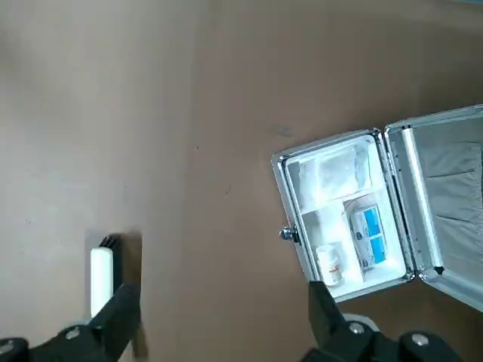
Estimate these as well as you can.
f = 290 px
How far is the small white bottle from the end of the gripper fingers? Tell me briefly.

The distance separating the small white bottle from the fingertips is 35.0 cm.

